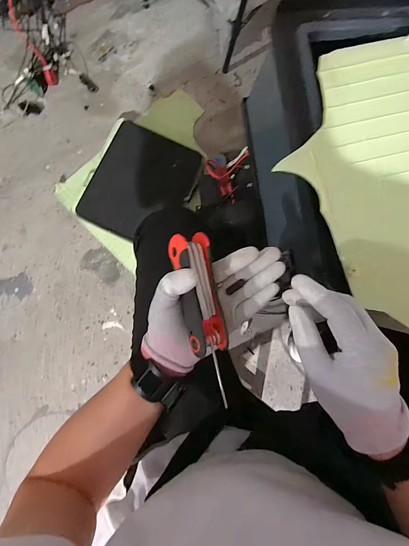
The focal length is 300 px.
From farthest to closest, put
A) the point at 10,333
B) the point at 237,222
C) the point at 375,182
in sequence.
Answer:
1. the point at 10,333
2. the point at 237,222
3. the point at 375,182

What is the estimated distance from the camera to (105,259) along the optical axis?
910 millimetres

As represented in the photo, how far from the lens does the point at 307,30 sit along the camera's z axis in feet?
1.18

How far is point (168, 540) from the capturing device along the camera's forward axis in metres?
0.22

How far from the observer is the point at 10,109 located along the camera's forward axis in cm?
86.6

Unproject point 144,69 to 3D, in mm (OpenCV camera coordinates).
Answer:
(-211, -713, 939)

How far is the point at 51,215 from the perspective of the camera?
2.926ft

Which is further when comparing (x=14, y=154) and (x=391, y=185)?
(x=14, y=154)

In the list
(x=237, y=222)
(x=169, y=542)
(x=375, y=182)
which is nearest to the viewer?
(x=169, y=542)

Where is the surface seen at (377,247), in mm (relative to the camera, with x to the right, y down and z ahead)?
(192, -34, 344)

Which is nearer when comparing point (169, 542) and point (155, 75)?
point (169, 542)

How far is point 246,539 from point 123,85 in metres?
1.13

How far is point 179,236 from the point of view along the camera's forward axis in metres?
0.31

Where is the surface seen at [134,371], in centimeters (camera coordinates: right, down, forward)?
(-7.9, 10.4, 33.6)

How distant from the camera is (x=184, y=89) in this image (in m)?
0.96

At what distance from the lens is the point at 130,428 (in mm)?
328

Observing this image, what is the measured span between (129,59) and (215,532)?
1194 millimetres

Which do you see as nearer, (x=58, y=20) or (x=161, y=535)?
(x=161, y=535)

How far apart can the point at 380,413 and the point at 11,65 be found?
1349mm

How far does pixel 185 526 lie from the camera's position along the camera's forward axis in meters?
0.23

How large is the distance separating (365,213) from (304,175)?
8.1cm

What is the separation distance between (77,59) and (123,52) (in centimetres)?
15.9
